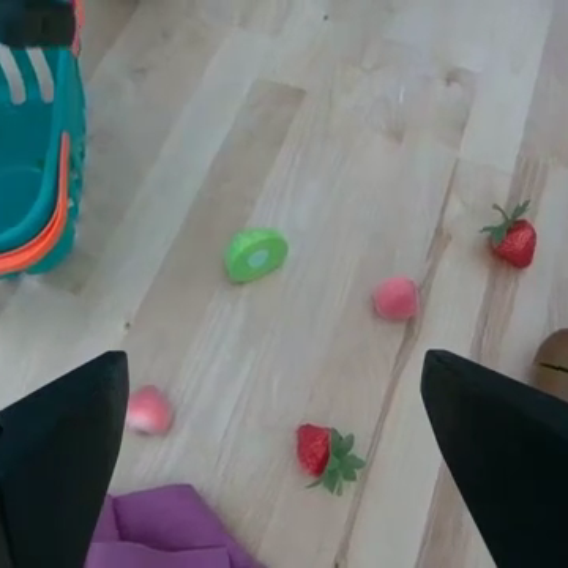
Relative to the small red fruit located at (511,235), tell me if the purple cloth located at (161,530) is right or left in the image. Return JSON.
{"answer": "left"}
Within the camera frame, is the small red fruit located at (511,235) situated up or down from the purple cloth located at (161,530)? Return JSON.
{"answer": "up"}
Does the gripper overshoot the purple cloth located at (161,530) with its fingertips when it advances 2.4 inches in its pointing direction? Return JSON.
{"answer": false}
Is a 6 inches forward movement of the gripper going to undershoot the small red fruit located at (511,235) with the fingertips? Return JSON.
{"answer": true}
